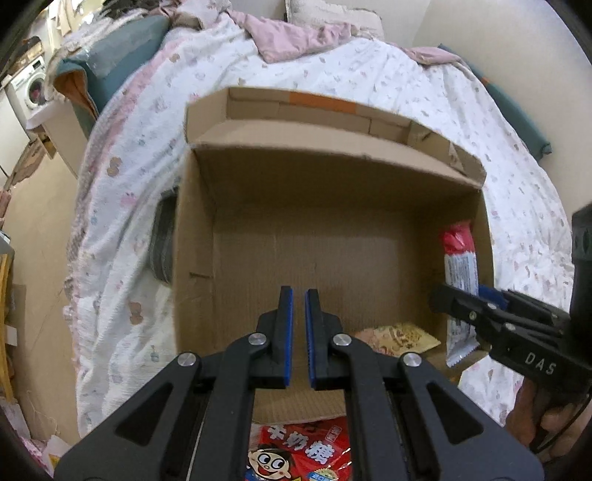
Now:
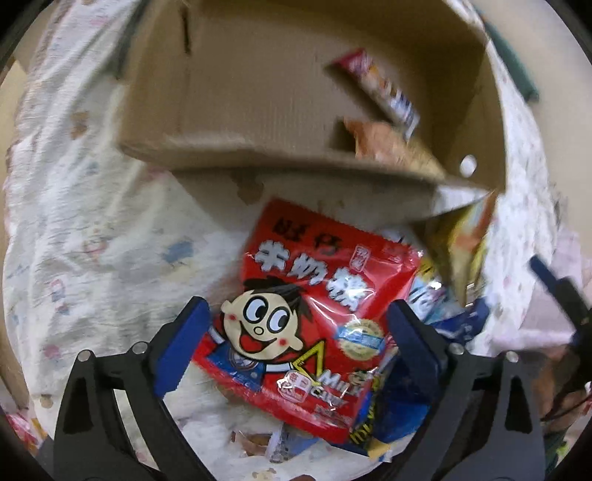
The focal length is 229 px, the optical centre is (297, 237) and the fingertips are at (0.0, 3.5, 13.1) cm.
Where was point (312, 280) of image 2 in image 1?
[295, 448]
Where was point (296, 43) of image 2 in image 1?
[297, 254]
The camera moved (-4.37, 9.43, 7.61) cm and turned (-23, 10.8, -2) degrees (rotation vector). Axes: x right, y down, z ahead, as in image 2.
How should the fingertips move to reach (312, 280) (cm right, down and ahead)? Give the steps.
In image 1: (295, 448)
Lens distortion: noticeable, but triangulation still works here
With the camera's turn undone = (295, 448) rotated by (23, -10.8, 2) degrees = (252, 320)
Parallax in x = 252 - 312 = -60 px
Pixels from centre = 252 - 297 = -45 px
Depth = (focal length · move right - pixels from centre · move ahead) / parallax = (229 · (-4.37) - (-45) · 7.61) / (-60) = (-1000.73 - (-342.45)) / (-60) = -658.28 / (-60) = 11.0 cm
Right of the camera = (x - centre x) · depth / focal length = (312 - 297) · 11.0 / 229 = 0.7 cm
Down from the camera = (y - centre y) · depth / focal length = (280 - 237) · 11.0 / 229 = 2.1 cm
Offset = (right, down, depth) - fingertips = (0.7, 2.1, 11.0) - (0.0, 3.5, 13.1) = (0.7, -1.4, -2.1) cm
Between the fingers? no
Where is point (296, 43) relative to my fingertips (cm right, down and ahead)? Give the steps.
In image 1: (297, 254)
Lens distortion: too large to triangulate
Estimated depth ≈ 14.5 cm
Right of the camera ≈ -0.1 cm
Down from the camera ≈ -17.0 cm
Offset = (right, down, depth) - fingertips = (-0.1, -17.0, 14.5) - (0.0, 3.5, 13.1) = (-0.1, -20.5, 1.4) cm
Between the fingers? no
